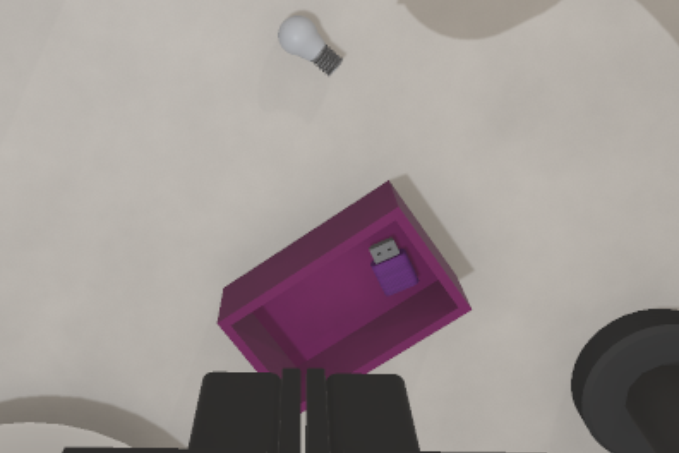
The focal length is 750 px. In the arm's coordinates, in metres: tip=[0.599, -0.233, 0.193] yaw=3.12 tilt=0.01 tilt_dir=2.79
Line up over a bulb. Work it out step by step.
Bulb: pixel (307, 43)
Spot straight below the gripper: (294, 56)
Error right in the picture ≈ 0.007 m
Error up in the picture ≈ 0.009 m
Picture right, in the arm's axes = (cos(yaw), sin(yaw)) = (cos(3.12), sin(3.12)) = (-1.000, 0.022)
Picture up, in the arm's axes = (-sin(yaw), cos(yaw)) = (-0.022, -1.000)
Move = error right × picture right + error up × picture up = 0.007 × (-1.000, 0.022) + 0.009 × (-0.022, -1.000) = (-0.007, -0.009) m
Target = tip + move = (0.599, -0.233) + (-0.007, -0.009) = (0.592, -0.242) m
Distance to move = √((-0.007)² + (-0.009)²) = 0.011 m
Lined up to begin with (within 0.02 m)? 0.011 < 0.02, so yes
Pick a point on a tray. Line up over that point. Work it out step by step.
Tray: pixel (342, 295)
Spot straight below the gripper: (294, 56)
Error right in the picture ≈ 0.028 m
Error up in the picture ≈ -0.132 m
Picture right, in the arm's axes = (cos(yaw), sin(yaw)) = (cos(3.12), sin(3.12)) = (-1.000, 0.022)
Picture up, in the arm's axes = (-sin(yaw), cos(yaw)) = (-0.022, -1.000)
Move = error right × picture right + error up × picture up = 0.028 × (-1.000, 0.022) + (-0.132) × (-0.022, -1.000) = (-0.025, 0.133) m
Target = tip + move = (0.599, -0.233) + (-0.025, 0.133) = (0.574, -0.100) m
Distance to move = √((-0.025)² + 0.133²) = 0.135 m
Lined up to begin with (within 0.02 m)? 0.135 ≥ 0.02, so no
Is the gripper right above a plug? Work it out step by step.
Plug: pixel (391, 266)
Spot straight below the gripper: (294, 56)
Error right in the picture ≈ 0.053 m
Error up in the picture ≈ -0.110 m
Picture right, in the arm's axes = (cos(yaw), sin(yaw)) = (cos(3.12), sin(3.12)) = (-1.000, 0.022)
Picture up, in the arm's axes = (-sin(yaw), cos(yaw)) = (-0.022, -1.000)
Move = error right × picture right + error up × picture up = 0.053 × (-1.000, 0.022) + (-0.110) × (-0.022, -1.000) = (-0.051, 0.111) m
Target = tip + move = (0.599, -0.233) + (-0.051, 0.111) = (0.548, -0.122) m
Distance to move = √((-0.051)² + 0.111²) = 0.122 m
Lined up (within 0.02 m)? 0.122 ≥ 0.02, so no
